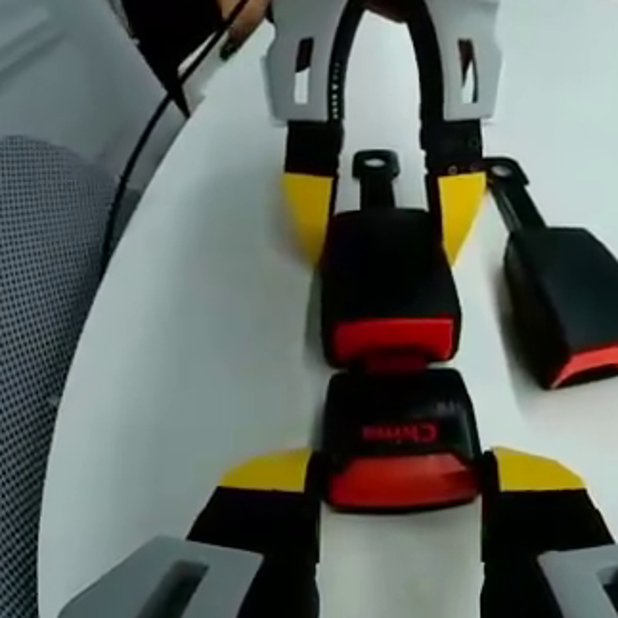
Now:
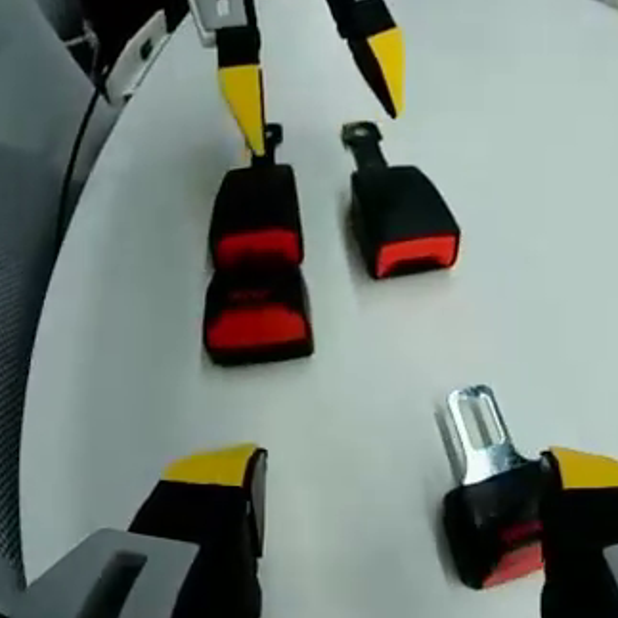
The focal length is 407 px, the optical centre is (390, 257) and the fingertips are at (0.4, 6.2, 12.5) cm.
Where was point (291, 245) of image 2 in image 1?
[444, 338]
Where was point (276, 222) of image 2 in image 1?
[424, 310]
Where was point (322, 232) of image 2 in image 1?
[469, 310]
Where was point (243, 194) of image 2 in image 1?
[369, 251]
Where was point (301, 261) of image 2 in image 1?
[454, 355]
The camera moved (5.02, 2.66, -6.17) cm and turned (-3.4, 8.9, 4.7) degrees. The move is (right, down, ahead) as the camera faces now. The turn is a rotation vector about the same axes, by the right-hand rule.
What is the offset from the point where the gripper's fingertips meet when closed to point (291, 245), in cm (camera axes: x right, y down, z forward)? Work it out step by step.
Same point in image 1: (444, 338)
Lens distortion: small
With the camera's turn undone = (444, 338) rotated by (3.4, -8.9, -4.7) degrees = (386, 310)
Shift in x = 386 - 291 = 95 px
Pixels from centre = 386 - 390 = -4 px
Depth = (focal length * move right - pixels from centre * move ahead) / shift = (407 * 5.02 - (-4) * (-6.17)) / 95 = (2043.14 - 24.68) / 95 = 2018.46 / 95 = 21.2 cm
Right of the camera = (x - centre x) * depth / focal length = (291 - 390) * 21.2 / 407 = -5.2 cm
Down from the camera = (y - centre y) * depth / focal length = (245 - 257) * 21.2 / 407 = -0.6 cm
From the fingertips = (right, down, depth) - fingertips = (-5.2, -0.6, 21.2) - (0.4, 6.2, 12.5) = (-5.6, -6.8, 8.7) cm
Between the fingers? no
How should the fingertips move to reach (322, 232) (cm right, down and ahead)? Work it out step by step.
Same point in image 1: (469, 310)
Lens distortion: small
With the camera's turn undone = (469, 310) rotated by (3.4, -8.9, -4.7) degrees = (408, 281)
Shift in x = 408 - 322 = 86 px
Pixels from centre = 408 - 390 = 18 px
Depth = (focal length * move right - pixels from centre * move ahead) / shift = (407 * 5.02 - 18 * (-6.17)) / 86 = (2043.14 - (-111.06)) / 86 = 2154.2 / 86 = 25.0 cm
Right of the camera = (x - centre x) * depth / focal length = (322 - 390) * 25.0 / 407 = -4.2 cm
Down from the camera = (y - centre y) * depth / focal length = (232 - 257) * 25.0 / 407 = -1.5 cm
From the fingertips = (right, down, depth) - fingertips = (-4.2, -1.5, 25.0) - (0.4, 6.2, 12.5) = (-4.6, -7.7, 12.5) cm
Between the fingers? no
